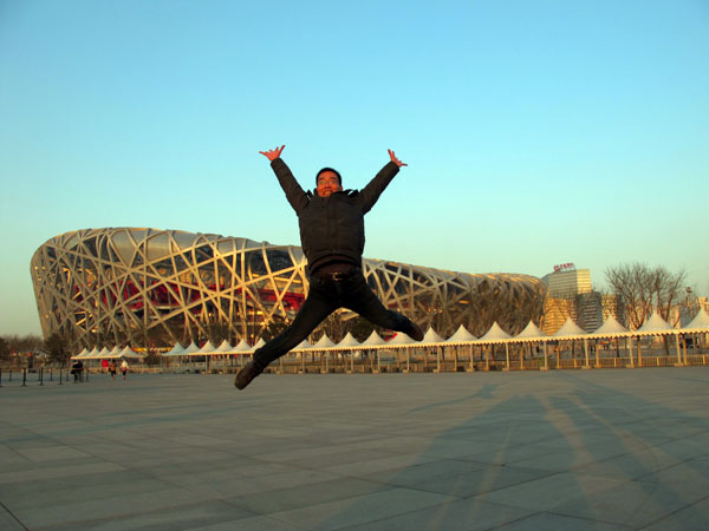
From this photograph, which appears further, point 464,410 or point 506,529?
point 464,410

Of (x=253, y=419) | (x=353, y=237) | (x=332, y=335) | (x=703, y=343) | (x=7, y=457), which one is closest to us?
(x=353, y=237)

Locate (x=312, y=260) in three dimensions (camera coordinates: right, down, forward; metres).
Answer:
(-0.31, -0.04, 4.37)

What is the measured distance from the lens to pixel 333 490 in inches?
182

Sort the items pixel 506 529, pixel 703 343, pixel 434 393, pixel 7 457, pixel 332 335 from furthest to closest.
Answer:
1. pixel 703 343
2. pixel 332 335
3. pixel 434 393
4. pixel 7 457
5. pixel 506 529

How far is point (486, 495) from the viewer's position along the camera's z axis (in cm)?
432

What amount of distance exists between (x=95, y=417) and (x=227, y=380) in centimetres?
2327

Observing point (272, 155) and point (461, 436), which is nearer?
point (272, 155)

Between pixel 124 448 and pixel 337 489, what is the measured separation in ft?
12.9

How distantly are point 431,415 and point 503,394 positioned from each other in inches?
221

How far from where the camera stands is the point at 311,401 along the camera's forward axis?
15.1 meters

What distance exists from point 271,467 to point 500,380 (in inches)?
753

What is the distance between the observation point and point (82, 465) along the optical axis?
6172 mm

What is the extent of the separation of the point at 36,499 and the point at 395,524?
294 cm

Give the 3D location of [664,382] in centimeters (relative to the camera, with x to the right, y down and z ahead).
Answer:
(957, 363, 1795)

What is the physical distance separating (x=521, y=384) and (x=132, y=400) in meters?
12.7

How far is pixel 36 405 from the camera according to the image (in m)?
16.3

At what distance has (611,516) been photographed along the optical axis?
12.0 ft

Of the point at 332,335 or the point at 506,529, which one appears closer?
the point at 506,529

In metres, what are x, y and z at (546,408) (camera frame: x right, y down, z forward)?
(3.59, 2.68, 10.87)

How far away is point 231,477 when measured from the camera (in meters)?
5.29

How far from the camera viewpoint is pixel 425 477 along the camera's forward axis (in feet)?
16.4

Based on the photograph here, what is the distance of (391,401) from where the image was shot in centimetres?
1407
